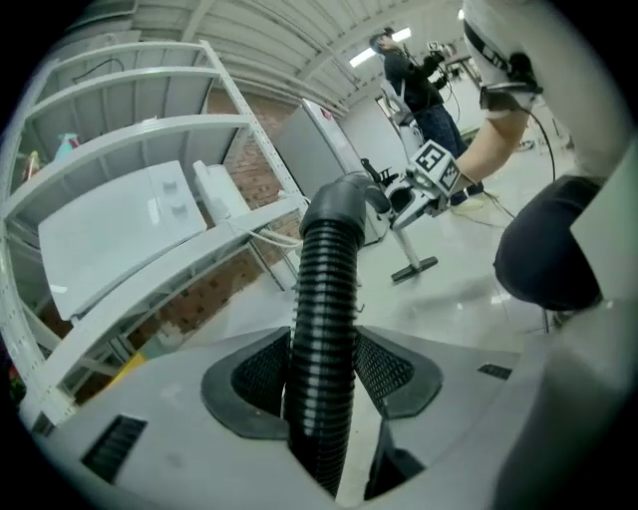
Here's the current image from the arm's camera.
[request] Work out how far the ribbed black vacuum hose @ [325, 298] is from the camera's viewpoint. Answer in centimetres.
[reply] Estimated at 10 cm.
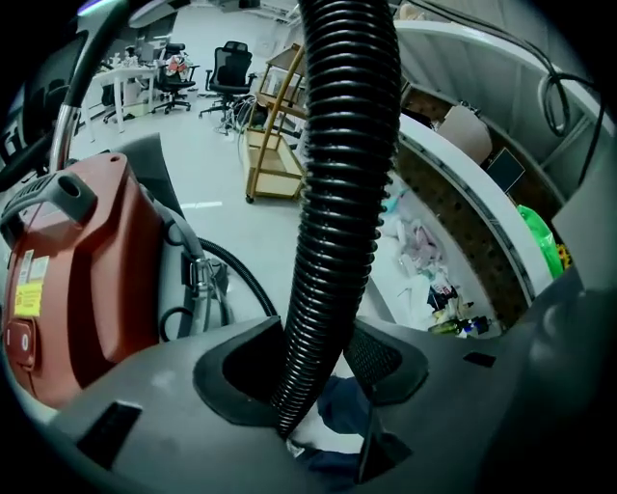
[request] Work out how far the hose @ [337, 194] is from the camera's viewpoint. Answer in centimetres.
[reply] Estimated at 6 cm.
